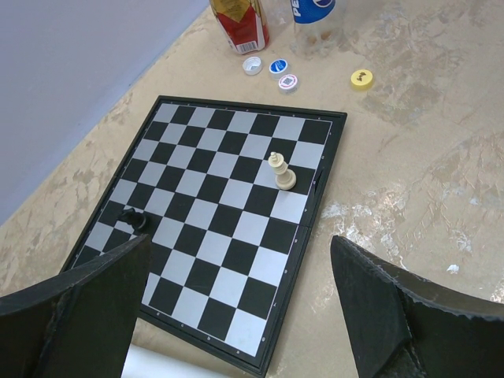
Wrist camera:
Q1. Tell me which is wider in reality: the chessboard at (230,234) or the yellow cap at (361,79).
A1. The chessboard

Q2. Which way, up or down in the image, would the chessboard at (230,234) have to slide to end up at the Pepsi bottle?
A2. Up

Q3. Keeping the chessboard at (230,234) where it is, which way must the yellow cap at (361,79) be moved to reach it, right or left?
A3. Left

